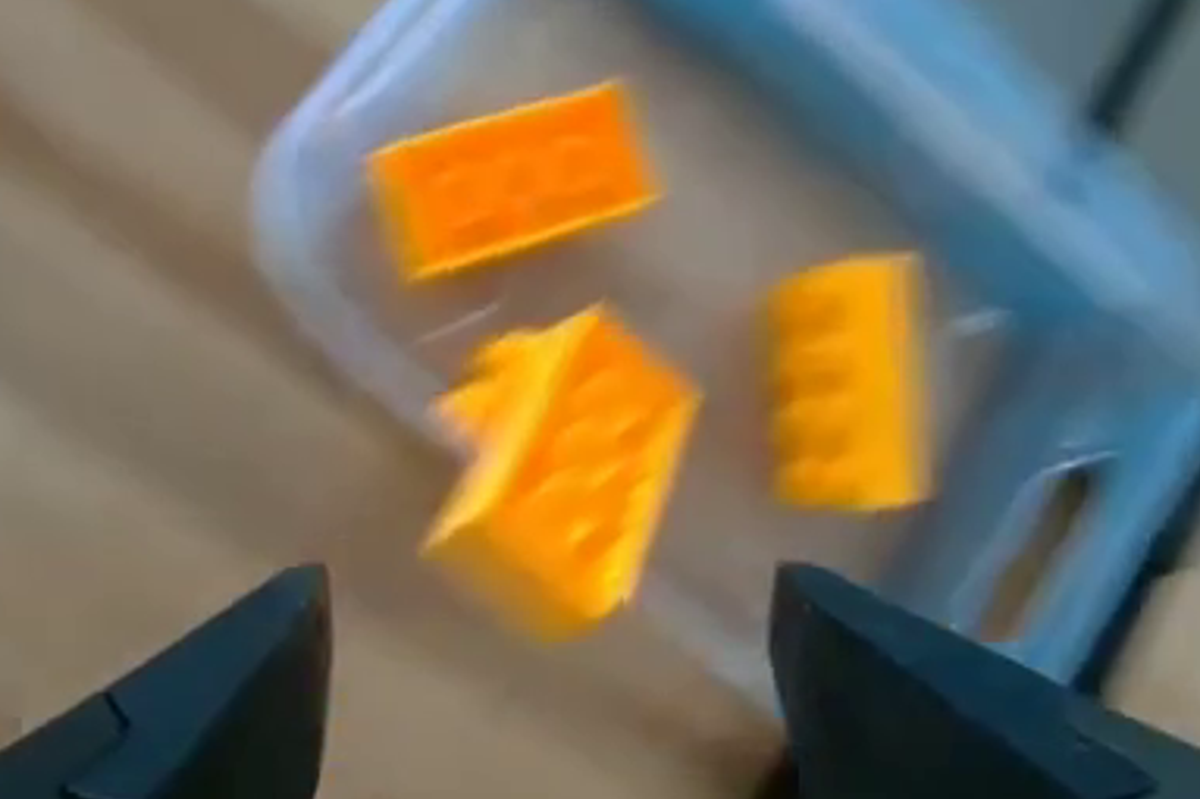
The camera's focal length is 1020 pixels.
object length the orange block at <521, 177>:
68 mm
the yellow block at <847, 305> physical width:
39 mm
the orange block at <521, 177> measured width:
33 mm
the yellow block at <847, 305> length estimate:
66 mm
